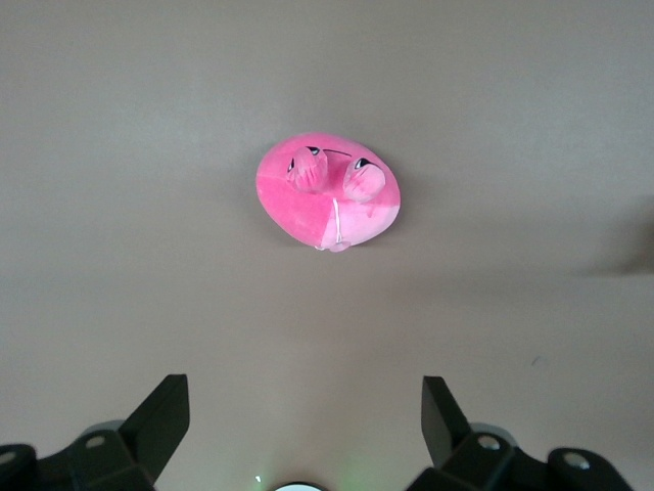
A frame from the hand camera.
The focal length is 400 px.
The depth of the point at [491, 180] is 578 mm.
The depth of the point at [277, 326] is 638 mm.
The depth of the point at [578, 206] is 580 mm.
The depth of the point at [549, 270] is 602 mm.
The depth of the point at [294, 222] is 496 mm.
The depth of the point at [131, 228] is 614 mm.
